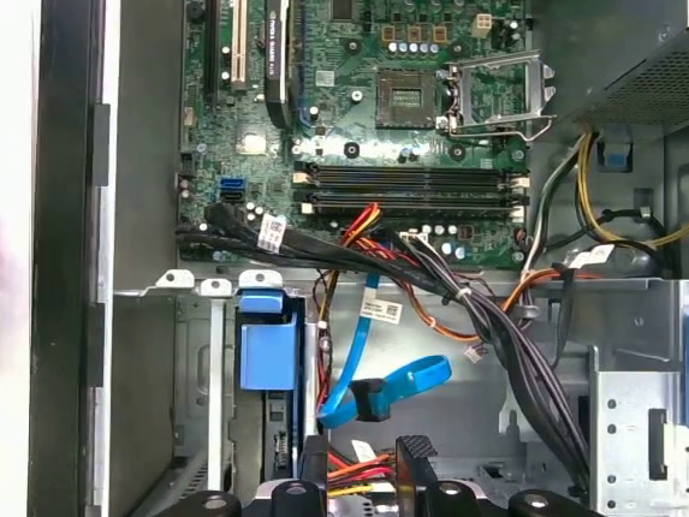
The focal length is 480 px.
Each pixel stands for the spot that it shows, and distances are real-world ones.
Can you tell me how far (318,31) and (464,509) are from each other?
32.8cm

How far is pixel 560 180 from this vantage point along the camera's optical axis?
0.34 m

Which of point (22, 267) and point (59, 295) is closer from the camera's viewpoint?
point (59, 295)

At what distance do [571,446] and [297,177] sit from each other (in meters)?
0.22

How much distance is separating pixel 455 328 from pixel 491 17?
220 mm

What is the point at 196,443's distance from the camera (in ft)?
1.10

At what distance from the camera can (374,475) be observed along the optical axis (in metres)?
0.20

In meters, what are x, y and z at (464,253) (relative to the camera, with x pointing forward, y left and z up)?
(0.337, -0.084, 0.004)

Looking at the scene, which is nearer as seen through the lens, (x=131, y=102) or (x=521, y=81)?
(x=131, y=102)

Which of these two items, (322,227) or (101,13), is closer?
(101,13)

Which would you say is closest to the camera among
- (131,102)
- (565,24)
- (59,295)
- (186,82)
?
(59,295)

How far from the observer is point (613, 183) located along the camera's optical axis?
35.7cm

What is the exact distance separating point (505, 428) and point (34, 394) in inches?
9.91

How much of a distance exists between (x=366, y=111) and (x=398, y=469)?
0.848 feet

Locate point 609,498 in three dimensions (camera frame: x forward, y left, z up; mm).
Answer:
(189, -106, -96)

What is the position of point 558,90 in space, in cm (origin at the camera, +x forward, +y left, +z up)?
(31.5, -13.9, 10.9)

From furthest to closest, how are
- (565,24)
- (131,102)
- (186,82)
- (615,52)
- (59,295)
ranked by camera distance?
(186,82), (565,24), (615,52), (131,102), (59,295)

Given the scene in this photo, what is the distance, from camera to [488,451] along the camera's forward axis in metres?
0.35

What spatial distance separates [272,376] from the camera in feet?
0.62

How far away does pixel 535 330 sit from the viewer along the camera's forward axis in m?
0.31

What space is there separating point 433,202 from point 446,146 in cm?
4.5

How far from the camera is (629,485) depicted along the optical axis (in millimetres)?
189

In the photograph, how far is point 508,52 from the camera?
0.35 meters
